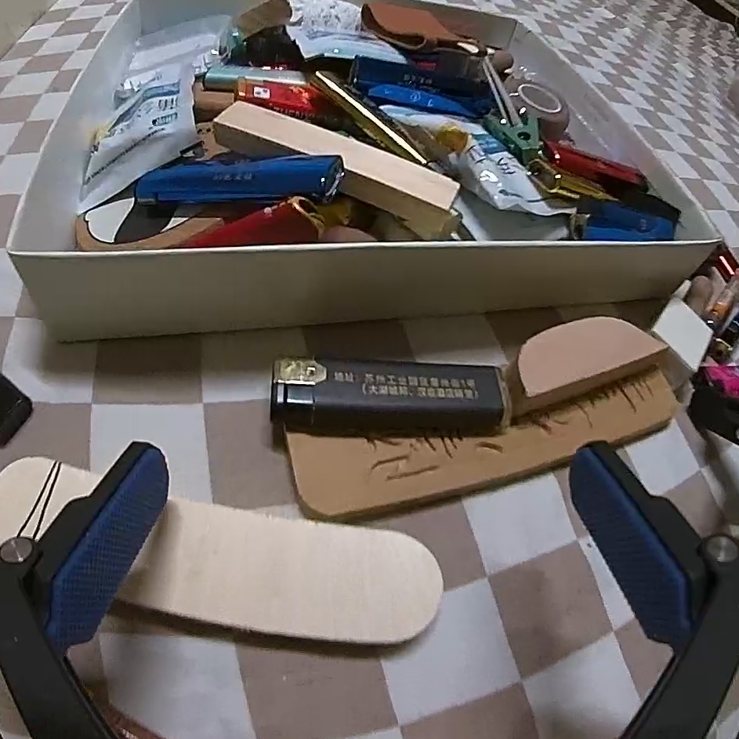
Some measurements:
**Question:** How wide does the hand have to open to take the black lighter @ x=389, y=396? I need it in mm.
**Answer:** 24 millimeters.

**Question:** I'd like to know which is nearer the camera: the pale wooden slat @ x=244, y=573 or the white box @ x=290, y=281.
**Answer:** The pale wooden slat.

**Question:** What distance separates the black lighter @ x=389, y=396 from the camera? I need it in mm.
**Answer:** 149 millimeters.

